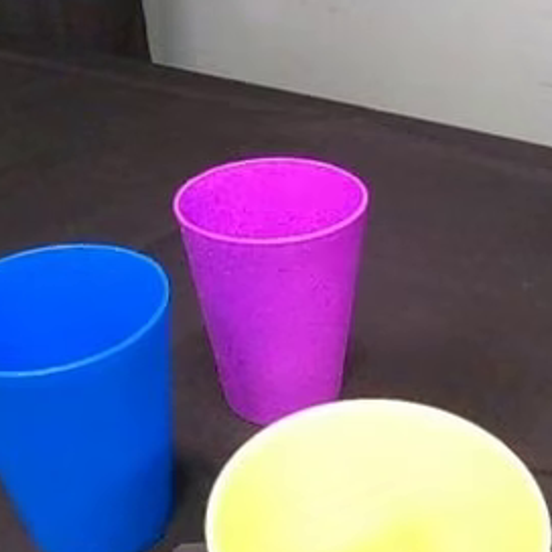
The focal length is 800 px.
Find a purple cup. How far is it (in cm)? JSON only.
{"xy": [295, 254], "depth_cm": 24.0}
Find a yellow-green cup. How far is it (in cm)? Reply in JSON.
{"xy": [380, 528], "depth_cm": 17.9}
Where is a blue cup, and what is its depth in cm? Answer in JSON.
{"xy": [51, 346], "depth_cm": 24.9}
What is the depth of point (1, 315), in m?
0.235
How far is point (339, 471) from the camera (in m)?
0.174
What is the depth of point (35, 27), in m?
0.921
